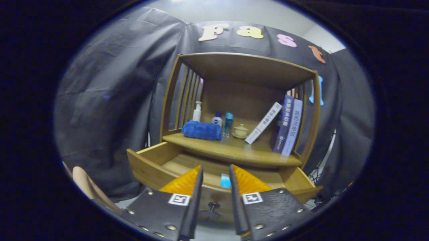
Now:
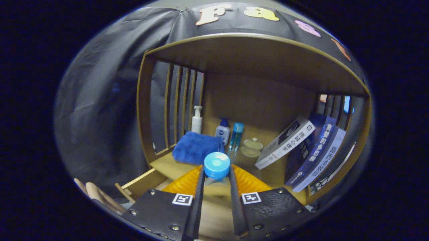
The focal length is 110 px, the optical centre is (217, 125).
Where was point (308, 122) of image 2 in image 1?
[276, 103]
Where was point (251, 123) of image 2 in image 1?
[238, 114]
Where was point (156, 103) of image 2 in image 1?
[159, 101]
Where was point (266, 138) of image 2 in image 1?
[250, 125]
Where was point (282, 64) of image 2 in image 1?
[257, 71]
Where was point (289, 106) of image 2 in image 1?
[264, 101]
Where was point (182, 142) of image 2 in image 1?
[190, 122]
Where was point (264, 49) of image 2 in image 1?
[248, 62]
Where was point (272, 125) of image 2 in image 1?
[253, 116]
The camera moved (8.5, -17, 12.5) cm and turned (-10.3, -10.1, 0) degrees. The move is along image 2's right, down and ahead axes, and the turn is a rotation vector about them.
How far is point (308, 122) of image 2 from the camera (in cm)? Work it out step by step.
In image 1: (276, 103)
Lens distortion: too large to triangulate
Depth: about 21.7 cm
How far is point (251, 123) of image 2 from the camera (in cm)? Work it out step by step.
In image 1: (238, 114)
Lens distortion: small
Corrected for the turn = (238, 114) rotated by (10.3, 10.1, 0) degrees = (260, 92)
Shift in y = 92 - 123 = -31 px
Pixels from centre = 92 - 125 = -33 px
Depth = (focal length * move down - pixels from centre * move ahead) / shift = (110 * (-17) - (-33) * 12.5) / (-31) = (-1870 - (-412.5)) / (-31) = -1457.5 / (-31) = 47.0 cm
